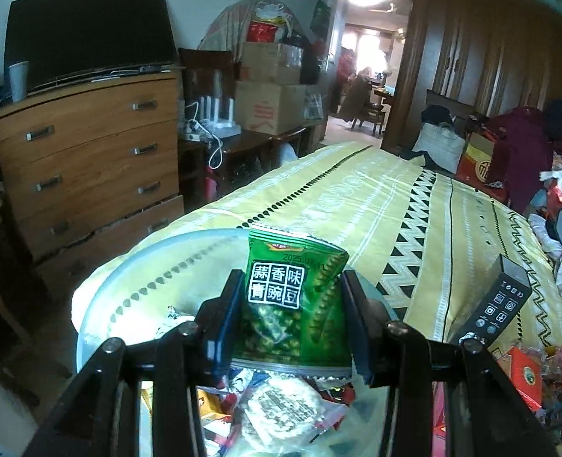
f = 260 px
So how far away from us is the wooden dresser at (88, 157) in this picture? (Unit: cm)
Around 71.5 cm.
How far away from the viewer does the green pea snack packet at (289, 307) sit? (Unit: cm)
Estimated at 10.3 cm.
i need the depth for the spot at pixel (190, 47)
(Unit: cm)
It's about 118.5 cm away.
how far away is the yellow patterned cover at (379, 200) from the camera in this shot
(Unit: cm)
It's about 78.8 cm away.
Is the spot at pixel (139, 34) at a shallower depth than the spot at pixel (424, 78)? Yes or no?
Yes
